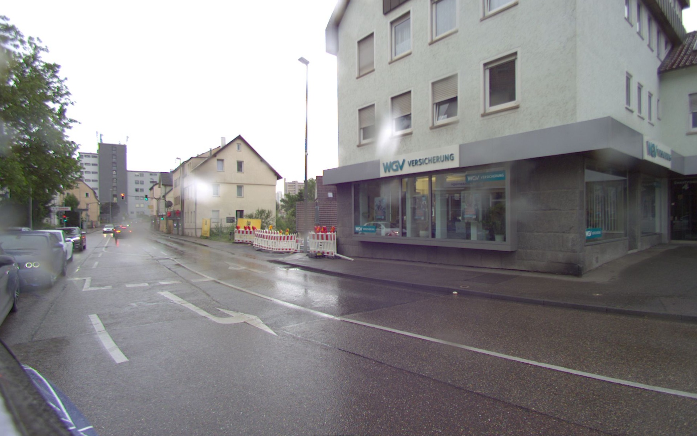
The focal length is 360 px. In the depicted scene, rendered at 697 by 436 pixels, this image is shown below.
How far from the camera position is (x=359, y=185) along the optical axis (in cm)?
1503

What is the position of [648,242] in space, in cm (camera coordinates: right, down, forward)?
(1063, 89, 1260)

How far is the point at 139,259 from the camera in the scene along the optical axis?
1797 cm

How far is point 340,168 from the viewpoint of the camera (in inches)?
594

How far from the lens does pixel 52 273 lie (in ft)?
30.4

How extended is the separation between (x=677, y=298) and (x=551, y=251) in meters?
2.85

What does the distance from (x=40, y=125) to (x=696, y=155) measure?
33.8 m

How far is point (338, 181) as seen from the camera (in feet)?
49.9

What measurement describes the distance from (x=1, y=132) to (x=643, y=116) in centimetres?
3407

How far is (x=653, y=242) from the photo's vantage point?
13.1 m

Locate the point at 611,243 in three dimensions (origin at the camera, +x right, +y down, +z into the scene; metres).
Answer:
(7.49, 0.73, 10.11)

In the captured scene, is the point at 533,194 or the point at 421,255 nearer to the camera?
the point at 533,194

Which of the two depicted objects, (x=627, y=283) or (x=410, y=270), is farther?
(x=410, y=270)

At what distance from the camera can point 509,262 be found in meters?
10.1

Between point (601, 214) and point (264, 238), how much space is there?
1747 centimetres

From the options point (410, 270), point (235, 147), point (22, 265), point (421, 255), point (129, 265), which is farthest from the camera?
point (235, 147)

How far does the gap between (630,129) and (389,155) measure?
7215mm

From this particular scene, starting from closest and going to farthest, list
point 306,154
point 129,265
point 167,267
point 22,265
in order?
point 22,265, point 167,267, point 129,265, point 306,154

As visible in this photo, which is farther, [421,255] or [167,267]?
[167,267]

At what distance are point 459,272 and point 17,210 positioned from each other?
37.1m

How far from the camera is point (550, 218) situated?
9223mm

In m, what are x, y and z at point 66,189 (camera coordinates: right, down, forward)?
(-21.77, -2.10, 28.48)

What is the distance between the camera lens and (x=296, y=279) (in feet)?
64.5
